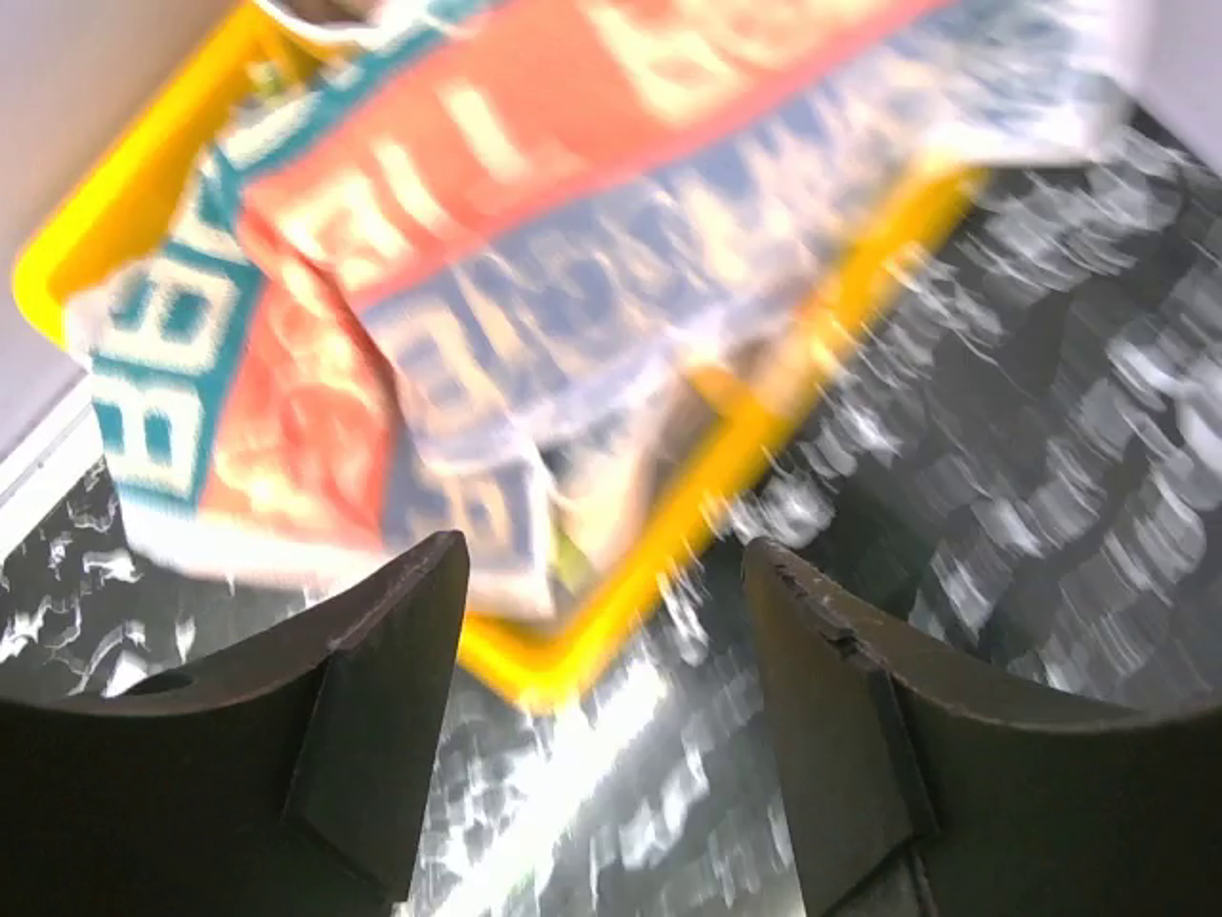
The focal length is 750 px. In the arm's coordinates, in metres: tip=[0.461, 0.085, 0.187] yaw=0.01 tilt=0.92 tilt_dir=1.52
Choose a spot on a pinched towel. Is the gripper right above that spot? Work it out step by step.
Pinched towel: pixel (520, 214)
Going straight down, the gripper lands at: (580, 536)
Error right in the image ≈ -0.021 m
Error up in the image ≈ 0.097 m
Image right, in the arm's axes = (cos(yaw), sin(yaw)) = (cos(0.01), sin(0.01)) = (1.000, 0.010)
Image up, in the arm's axes = (-sin(yaw), cos(yaw)) = (-0.010, 1.000)
Move = error right · image right + error up · image up = -0.021 · (1.000, 0.010) + 0.097 · (-0.010, 1.000) = (-0.022, 0.097) m
Target = tip + move = (0.461, 0.085) + (-0.022, 0.097) = (0.439, 0.182) m
Distance to move = √((-0.022)² + 0.097²) = 0.099 m
Lined up (within 0.02 m)? 0.099 ≥ 0.02, so no
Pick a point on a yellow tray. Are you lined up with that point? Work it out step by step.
Yellow tray: pixel (117, 214)
Going straight down, the gripper lands at: (580, 536)
Error right in the image ≈ -0.162 m
Error up in the image ≈ 0.109 m
Image right, in the arm's axes = (cos(yaw), sin(yaw)) = (cos(0.01), sin(0.01)) = (1.000, 0.010)
Image up, in the arm's axes = (-sin(yaw), cos(yaw)) = (-0.010, 1.000)
Move = error right · image right + error up · image up = -0.162 · (1.000, 0.010) + 0.109 · (-0.010, 1.000) = (-0.163, 0.107) m
Target = tip + move = (0.461, 0.085) + (-0.163, 0.107) = (0.298, 0.192) m
Distance to move = √((-0.163)² + 0.107²) = 0.195 m
Lined up (within 0.02 m)? 0.195 ≥ 0.02, so no
